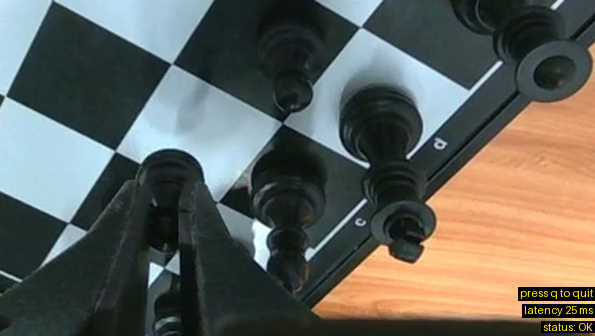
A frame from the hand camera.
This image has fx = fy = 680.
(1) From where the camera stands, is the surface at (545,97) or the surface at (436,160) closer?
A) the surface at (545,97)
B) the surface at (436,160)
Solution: A)
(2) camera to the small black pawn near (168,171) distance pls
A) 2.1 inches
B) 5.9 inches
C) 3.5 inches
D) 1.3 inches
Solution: B)
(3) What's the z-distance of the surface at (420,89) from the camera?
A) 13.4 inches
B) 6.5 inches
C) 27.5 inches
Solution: B)
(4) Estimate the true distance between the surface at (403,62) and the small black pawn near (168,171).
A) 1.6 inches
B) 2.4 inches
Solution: B)
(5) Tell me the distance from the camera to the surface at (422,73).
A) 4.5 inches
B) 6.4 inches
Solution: B)
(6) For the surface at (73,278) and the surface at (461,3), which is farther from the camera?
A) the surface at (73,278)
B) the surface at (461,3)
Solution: B)
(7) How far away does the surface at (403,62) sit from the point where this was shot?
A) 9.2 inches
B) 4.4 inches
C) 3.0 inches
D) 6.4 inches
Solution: D)
